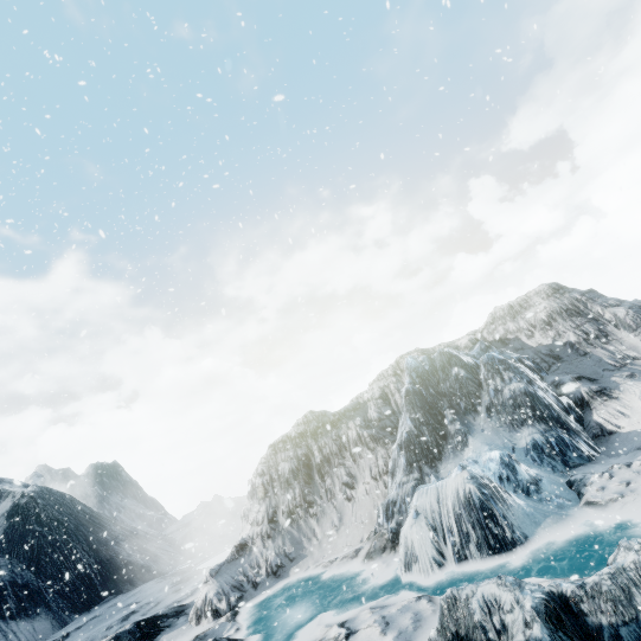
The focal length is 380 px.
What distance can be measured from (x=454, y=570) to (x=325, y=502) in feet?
26.5

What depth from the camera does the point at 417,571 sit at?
8147mm

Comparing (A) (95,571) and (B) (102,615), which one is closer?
(B) (102,615)

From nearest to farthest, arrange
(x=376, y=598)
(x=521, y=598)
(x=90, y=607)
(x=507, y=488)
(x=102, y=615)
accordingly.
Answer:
(x=521, y=598), (x=376, y=598), (x=507, y=488), (x=102, y=615), (x=90, y=607)

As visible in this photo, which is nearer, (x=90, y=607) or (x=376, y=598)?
(x=376, y=598)

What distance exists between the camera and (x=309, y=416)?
1870 cm

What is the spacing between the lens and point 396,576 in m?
8.86

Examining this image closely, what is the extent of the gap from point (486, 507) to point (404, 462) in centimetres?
499

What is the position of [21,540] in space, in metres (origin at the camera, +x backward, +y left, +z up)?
(-26.32, 21.90, -16.27)

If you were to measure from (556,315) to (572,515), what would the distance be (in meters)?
10.3

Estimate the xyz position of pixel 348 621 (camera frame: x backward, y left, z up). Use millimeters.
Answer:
(-7039, -548, -5860)

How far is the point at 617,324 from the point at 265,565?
1567 cm

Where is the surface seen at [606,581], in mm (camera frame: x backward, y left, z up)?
(-3509, -2685, -2471)

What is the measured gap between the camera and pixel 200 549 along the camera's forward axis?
30796 millimetres

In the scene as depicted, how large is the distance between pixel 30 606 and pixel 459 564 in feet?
95.6

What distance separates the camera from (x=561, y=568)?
654cm

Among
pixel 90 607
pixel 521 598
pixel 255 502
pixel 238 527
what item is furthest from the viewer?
pixel 238 527

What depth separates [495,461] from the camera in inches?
393

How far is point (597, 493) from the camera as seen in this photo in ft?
25.4

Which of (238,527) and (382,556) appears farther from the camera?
(238,527)

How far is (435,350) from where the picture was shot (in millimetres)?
20473

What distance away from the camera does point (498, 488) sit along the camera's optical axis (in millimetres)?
8502

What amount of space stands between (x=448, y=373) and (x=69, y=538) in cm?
3097
